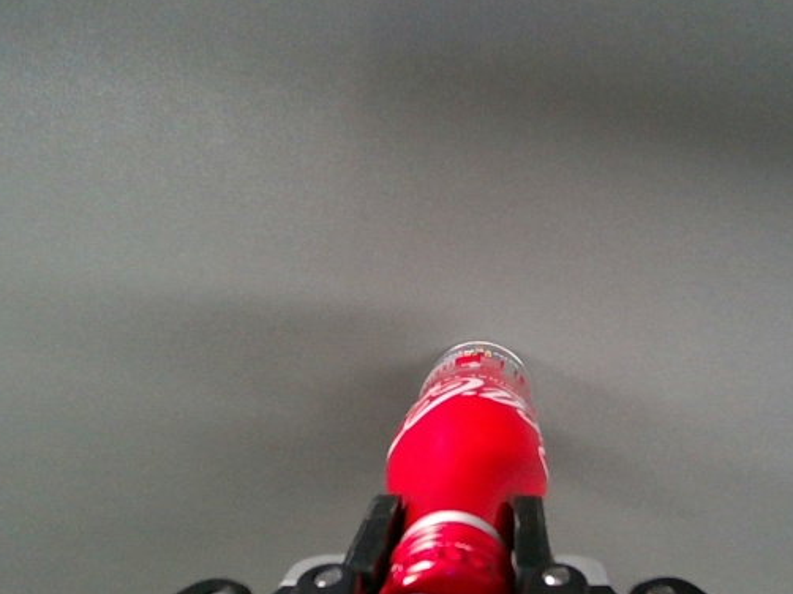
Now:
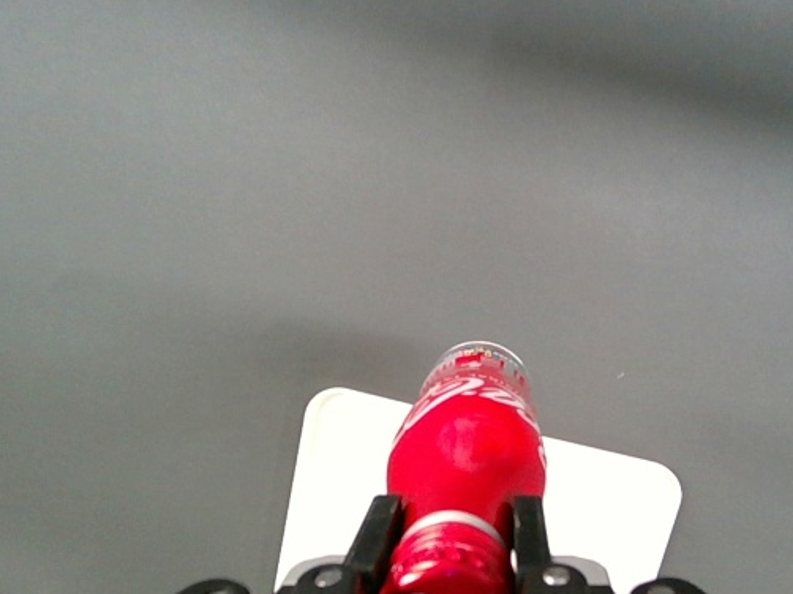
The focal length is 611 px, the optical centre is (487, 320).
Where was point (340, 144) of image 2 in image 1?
[95, 258]
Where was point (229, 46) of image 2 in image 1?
out of view
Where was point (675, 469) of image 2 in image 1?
out of view
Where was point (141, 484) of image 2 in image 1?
out of view
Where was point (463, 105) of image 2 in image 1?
[325, 166]
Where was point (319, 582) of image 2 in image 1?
on the gripper
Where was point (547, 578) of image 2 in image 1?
on the gripper
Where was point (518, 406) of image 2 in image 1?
moved
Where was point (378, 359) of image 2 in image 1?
out of view
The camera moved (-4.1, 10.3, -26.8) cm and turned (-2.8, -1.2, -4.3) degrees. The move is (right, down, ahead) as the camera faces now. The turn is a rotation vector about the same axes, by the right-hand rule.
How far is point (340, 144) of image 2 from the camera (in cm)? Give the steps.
Match in image 1: (95, 258)
Lens distortion: small
With the camera's turn undone = (95, 258) rotated by (2.8, 1.2, 4.3) degrees = (117, 200)
Parallax in x = 117 - 340 = -223 px
Pixels from centre = 117 - 487 = -370 px
Depth = (focal length * move right - pixels from centre * move ahead) / parallax = (611 * (-4.1) - (-370) * (-26.8)) / (-223) = (-2505.1 - 9916) / (-223) = -12421.1 / (-223) = 55.7 cm
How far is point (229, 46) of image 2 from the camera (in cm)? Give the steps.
Match in image 1: out of view, so can't triangulate
Depth ≈ 54.2 cm
